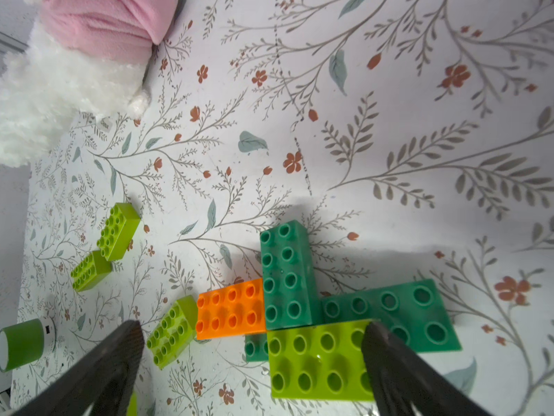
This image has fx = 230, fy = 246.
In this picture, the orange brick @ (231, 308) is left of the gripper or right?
left

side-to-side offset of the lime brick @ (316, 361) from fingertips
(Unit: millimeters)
right 33 millimeters

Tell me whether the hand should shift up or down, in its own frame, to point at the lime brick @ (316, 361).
down

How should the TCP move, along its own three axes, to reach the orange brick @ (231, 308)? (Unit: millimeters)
left 17 millimeters, then down 52 millimeters, then forward 58 millimeters

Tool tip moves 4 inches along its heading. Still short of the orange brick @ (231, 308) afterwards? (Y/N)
N

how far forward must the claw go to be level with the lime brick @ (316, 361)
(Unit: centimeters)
1.4 centimeters

